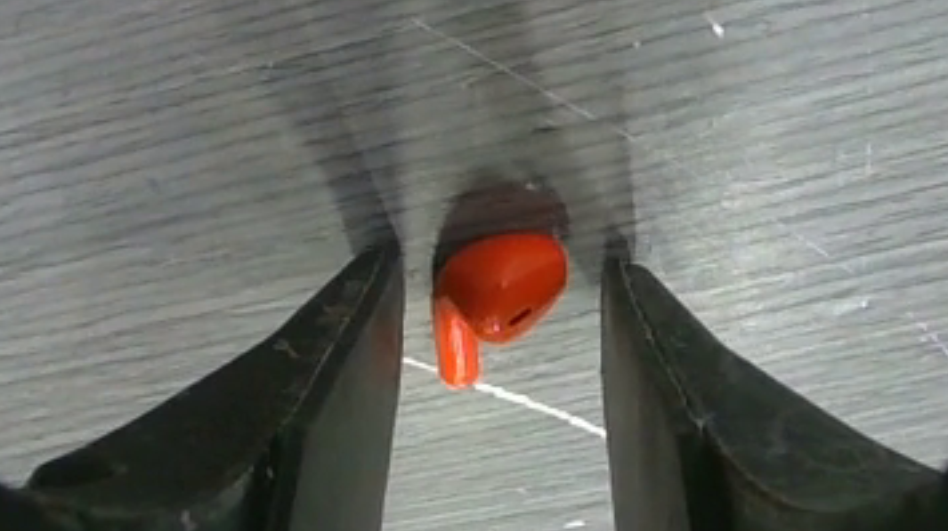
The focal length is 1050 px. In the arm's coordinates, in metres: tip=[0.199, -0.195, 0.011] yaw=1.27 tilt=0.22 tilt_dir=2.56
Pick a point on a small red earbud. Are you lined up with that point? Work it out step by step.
Small red earbud: at (506, 284)
Where the gripper would land: (494, 271)
Offset right in the image: about 0.002 m
Offset up in the image: about 0.005 m
Image right, in the arm's axes = (cos(yaw), sin(yaw)) = (cos(1.27), sin(1.27)) = (0.296, 0.955)
Image up, in the arm's axes = (-sin(yaw), cos(yaw)) = (-0.955, 0.296)
Move = offset right * image right + offset up * image up = 0.002 * (0.296, 0.955) + 0.005 * (-0.955, 0.296) = (-0.004, 0.003) m
New position = tip + move = (0.199, -0.195) + (-0.004, 0.003) = (0.195, -0.192) m
Length of the move = sqrt((-0.004)^2 + 0.003^2) = 0.005 m
Lined up (within 0.02 m)? 0.005 < 0.02, so yes
